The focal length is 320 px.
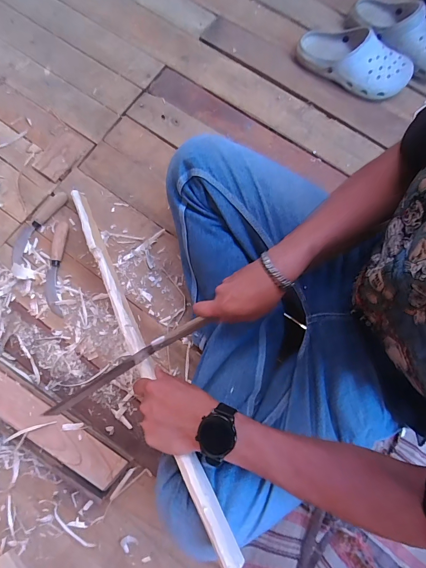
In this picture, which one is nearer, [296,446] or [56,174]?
[296,446]

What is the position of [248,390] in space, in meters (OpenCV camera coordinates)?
(0.052, 0.155, 0.470)

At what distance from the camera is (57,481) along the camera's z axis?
23.49 inches

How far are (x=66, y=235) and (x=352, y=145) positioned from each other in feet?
2.308

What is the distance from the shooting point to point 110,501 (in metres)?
0.593

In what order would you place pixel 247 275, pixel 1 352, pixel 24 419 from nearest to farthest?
pixel 247 275
pixel 24 419
pixel 1 352

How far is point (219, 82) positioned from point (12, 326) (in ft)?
2.450

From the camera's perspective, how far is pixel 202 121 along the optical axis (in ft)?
2.573

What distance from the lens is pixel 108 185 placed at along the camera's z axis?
0.739m

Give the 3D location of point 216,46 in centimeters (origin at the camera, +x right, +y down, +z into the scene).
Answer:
(1.0, -60.7, 82.0)

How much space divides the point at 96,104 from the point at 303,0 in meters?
0.645

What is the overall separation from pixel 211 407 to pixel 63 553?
0.465 m

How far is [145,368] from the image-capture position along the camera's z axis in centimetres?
46.0

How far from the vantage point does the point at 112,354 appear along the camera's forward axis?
2.161 feet

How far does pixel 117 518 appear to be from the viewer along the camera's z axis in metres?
0.591

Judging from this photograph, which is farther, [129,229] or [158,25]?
[158,25]

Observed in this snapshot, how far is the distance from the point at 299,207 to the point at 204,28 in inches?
25.49

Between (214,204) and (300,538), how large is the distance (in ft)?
2.001

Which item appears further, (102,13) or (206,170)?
(102,13)

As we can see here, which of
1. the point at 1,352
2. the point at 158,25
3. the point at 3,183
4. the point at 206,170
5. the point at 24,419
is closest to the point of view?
the point at 206,170

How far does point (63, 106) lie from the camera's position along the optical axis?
76.9 cm

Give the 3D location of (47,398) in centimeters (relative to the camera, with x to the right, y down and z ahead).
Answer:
(-31.1, 21.5, 60.3)

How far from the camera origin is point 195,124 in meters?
0.778
